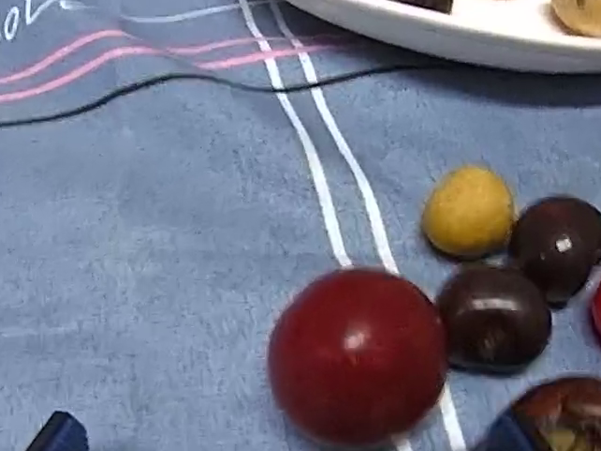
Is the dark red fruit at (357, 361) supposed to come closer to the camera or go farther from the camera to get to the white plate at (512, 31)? Farther.
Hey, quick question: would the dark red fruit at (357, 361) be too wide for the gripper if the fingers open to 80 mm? No.
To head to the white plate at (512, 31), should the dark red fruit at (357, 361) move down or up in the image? Up.
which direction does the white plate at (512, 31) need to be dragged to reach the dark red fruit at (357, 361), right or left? Left.
